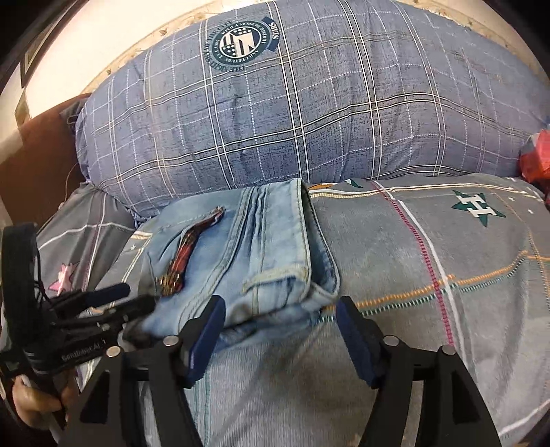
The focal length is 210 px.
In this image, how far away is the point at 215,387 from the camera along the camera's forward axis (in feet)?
0.478

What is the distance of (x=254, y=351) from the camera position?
168 millimetres

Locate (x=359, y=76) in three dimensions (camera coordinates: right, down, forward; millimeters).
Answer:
(145, -292, 270)

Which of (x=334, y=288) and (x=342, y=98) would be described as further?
(x=342, y=98)

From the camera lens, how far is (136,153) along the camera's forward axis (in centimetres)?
37.2

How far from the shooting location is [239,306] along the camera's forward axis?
5.71 inches

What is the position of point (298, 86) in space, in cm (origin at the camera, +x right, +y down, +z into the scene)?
(3.6, -26.9, 29.5)

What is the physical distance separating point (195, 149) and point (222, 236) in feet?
0.841

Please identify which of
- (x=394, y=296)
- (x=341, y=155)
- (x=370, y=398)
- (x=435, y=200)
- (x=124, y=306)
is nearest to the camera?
(x=370, y=398)

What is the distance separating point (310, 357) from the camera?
0.157m

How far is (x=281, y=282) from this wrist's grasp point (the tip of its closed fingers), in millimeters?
16

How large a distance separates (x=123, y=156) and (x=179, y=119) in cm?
18.3

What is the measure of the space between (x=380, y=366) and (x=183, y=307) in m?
0.154

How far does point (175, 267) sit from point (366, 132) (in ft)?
1.208

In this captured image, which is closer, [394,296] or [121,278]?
[394,296]

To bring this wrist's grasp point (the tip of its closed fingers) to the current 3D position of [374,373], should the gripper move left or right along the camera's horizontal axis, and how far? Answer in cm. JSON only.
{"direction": "right", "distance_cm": 3.4}

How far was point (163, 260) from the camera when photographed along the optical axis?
20.2 centimetres

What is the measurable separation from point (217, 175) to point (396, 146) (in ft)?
1.167

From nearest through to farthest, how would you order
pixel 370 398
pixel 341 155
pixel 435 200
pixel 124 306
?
pixel 370 398
pixel 124 306
pixel 435 200
pixel 341 155

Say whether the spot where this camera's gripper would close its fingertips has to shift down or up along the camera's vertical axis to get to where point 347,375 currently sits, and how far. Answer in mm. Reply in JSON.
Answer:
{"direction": "down", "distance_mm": 70}

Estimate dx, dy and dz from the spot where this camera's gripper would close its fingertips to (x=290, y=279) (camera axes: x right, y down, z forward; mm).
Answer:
(8, -10, 13)

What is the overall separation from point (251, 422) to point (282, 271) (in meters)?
0.126

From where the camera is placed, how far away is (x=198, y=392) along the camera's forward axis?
143mm

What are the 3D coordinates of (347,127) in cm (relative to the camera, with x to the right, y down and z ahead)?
(12.4, -20.2, 32.4)

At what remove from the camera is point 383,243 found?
0.235m

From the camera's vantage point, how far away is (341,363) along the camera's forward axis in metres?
0.146

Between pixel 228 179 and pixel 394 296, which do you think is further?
pixel 228 179
